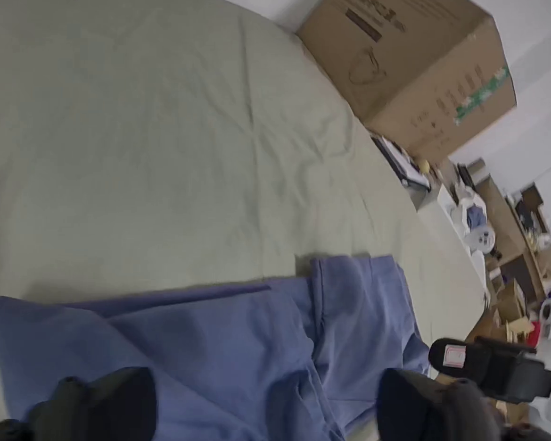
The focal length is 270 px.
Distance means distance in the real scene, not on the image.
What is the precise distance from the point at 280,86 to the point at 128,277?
0.465 m

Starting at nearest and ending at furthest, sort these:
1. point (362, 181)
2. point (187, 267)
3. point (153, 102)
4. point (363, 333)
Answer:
point (187, 267) → point (363, 333) → point (153, 102) → point (362, 181)

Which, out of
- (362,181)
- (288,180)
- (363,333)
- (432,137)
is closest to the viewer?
(363,333)

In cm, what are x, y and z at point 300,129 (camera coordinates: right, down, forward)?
(4.2, -15.5, 43.9)

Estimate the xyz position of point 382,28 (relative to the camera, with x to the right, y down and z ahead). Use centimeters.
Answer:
(32.2, -58.9, 64.1)

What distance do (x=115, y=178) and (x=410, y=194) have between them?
66.6cm

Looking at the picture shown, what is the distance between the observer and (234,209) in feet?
0.872

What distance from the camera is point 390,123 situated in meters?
0.713

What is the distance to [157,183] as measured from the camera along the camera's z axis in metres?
0.229

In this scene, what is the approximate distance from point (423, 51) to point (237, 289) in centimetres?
73.8

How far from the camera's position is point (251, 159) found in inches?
12.76

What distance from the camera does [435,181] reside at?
0.895m

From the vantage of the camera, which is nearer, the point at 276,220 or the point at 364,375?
the point at 364,375

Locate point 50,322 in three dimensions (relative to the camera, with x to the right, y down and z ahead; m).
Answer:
(-0.140, 0.059, 0.119)

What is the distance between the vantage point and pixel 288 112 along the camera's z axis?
0.453m

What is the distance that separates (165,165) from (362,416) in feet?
1.034

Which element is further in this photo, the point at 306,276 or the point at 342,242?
the point at 342,242

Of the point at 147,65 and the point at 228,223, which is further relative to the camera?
the point at 147,65

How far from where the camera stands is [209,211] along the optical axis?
24.7 centimetres

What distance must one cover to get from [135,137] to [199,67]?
0.690 ft

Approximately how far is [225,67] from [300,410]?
1.615 feet

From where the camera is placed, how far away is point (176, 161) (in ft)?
0.835

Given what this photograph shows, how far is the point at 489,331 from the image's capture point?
93.7cm
